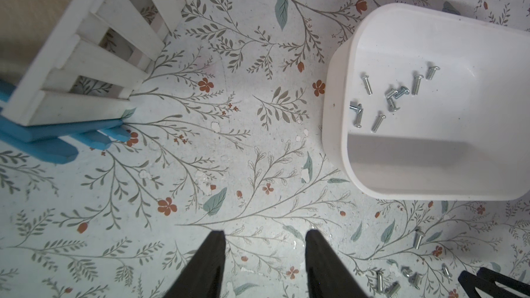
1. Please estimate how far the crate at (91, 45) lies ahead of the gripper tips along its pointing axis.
Approx. 5.5 cm.
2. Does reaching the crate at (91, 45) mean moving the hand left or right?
Easy: left.
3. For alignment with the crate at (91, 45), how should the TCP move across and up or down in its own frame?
The gripper should go 9.8 cm to the left and 7.8 cm up.
